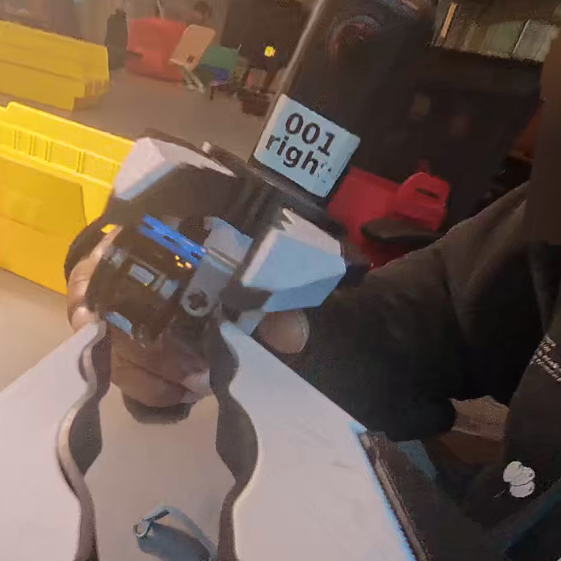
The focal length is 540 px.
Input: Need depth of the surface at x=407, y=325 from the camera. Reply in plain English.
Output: It's about 395 mm away.
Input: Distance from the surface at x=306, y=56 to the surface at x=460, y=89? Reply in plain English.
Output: Around 1248 mm, point to point.
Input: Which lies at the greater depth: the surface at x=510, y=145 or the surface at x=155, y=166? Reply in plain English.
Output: the surface at x=510, y=145
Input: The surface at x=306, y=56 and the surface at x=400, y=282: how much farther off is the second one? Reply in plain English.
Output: Roughly 163 mm farther from the camera.
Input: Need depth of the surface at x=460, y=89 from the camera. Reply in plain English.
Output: About 1403 mm from the camera.
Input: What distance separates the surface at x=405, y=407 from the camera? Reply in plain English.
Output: I'd estimate 406 mm.
